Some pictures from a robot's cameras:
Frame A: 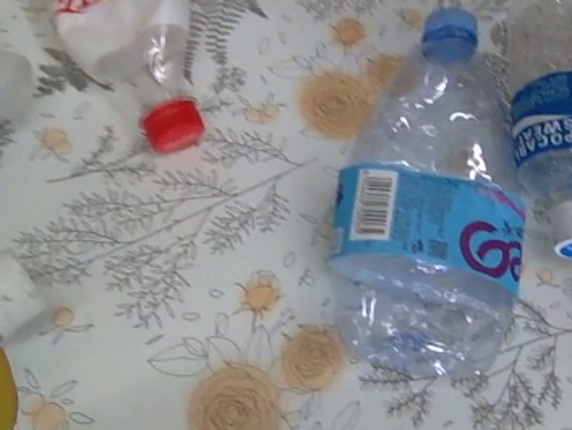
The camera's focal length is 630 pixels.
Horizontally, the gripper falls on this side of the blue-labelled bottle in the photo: left
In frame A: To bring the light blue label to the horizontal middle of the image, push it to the left.
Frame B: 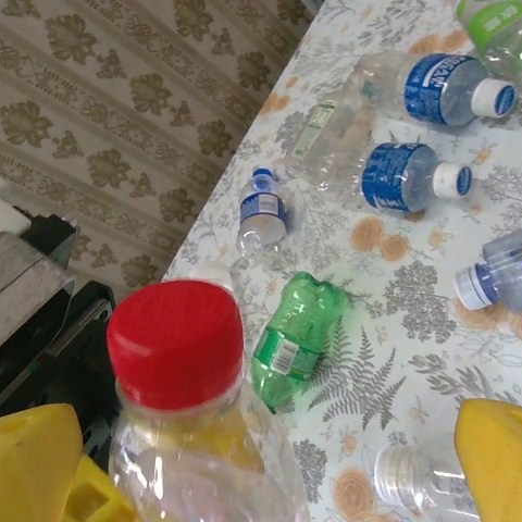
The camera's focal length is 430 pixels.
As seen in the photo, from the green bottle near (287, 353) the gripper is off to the left.
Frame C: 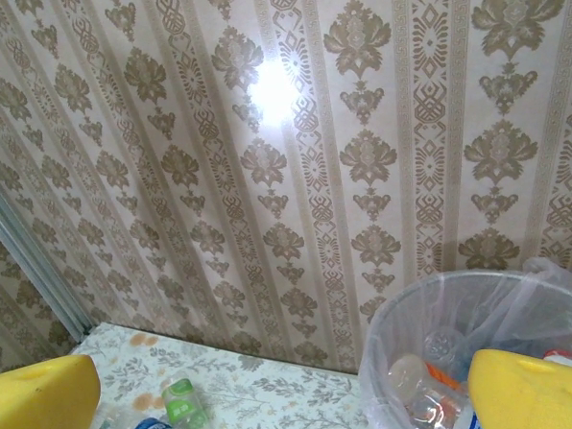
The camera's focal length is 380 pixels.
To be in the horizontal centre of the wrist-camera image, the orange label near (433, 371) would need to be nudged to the left.
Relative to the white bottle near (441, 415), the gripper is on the left.
